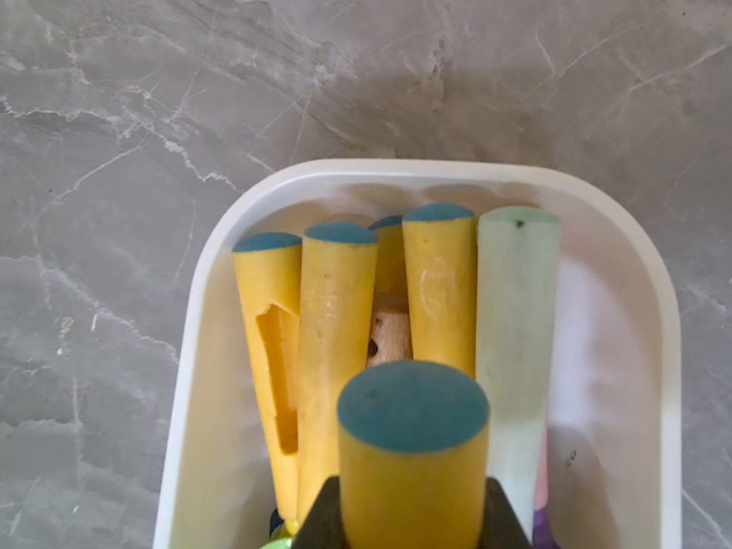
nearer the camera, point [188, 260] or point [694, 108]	Point [694, 108]
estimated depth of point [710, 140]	196 mm
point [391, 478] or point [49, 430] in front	Point [391, 478]
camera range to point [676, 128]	200 mm
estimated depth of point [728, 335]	189 mm
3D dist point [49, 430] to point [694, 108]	353 mm
